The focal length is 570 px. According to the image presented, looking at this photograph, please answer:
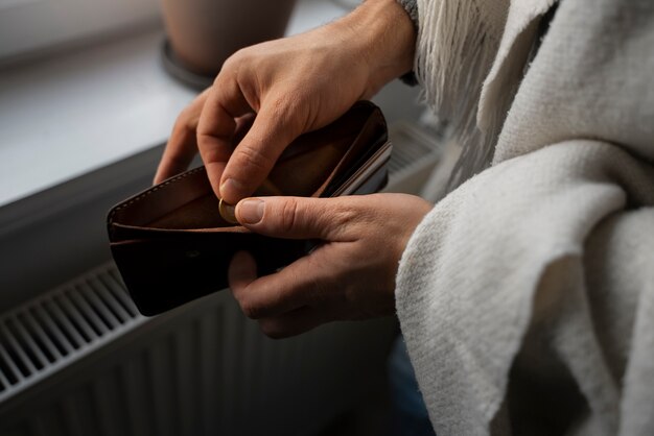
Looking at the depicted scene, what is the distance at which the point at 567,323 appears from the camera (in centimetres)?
34

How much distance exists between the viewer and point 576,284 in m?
0.34

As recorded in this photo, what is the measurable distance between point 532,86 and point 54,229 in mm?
455

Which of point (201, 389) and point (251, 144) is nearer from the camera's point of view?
point (251, 144)

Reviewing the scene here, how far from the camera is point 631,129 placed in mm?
366

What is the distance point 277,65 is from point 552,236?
268mm

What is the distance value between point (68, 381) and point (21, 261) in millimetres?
131

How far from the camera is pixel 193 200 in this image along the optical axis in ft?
1.46

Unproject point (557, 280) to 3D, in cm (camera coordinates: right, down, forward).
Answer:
(14, 4, 34)

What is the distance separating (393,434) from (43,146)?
76 centimetres

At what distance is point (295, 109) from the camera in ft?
1.52

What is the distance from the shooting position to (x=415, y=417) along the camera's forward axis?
952 millimetres

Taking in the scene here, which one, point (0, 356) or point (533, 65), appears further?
point (0, 356)

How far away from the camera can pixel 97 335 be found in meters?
0.54

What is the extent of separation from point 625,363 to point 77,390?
47 cm

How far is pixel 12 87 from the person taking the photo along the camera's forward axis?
2.01 ft

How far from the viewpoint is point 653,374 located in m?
0.32

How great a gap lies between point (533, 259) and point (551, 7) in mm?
201

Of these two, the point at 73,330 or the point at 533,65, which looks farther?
the point at 73,330

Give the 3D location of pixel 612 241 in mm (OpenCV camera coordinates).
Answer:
(173, 14, 348)

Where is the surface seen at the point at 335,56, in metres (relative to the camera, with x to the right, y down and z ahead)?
(0.01, -0.14, 0.50)

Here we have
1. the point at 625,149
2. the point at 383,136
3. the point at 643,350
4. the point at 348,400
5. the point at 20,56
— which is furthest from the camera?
the point at 348,400

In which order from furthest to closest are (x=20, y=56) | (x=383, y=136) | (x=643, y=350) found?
(x=20, y=56)
(x=383, y=136)
(x=643, y=350)
